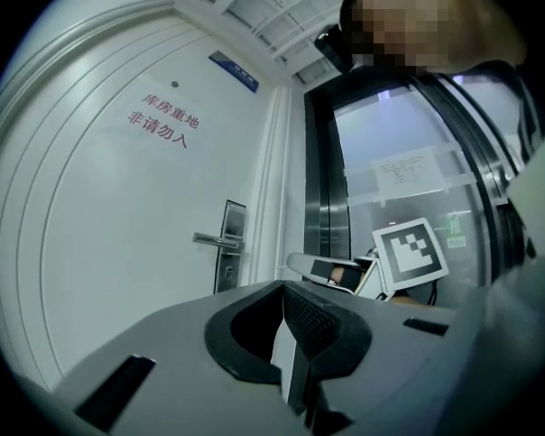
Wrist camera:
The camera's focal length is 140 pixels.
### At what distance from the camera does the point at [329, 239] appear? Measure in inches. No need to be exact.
26

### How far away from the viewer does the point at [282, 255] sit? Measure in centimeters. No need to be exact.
50

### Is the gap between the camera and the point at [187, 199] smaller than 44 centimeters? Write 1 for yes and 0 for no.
1

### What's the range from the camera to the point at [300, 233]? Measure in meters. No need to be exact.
0.61

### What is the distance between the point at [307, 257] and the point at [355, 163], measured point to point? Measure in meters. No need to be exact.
0.76

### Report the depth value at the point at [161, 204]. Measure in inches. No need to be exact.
10

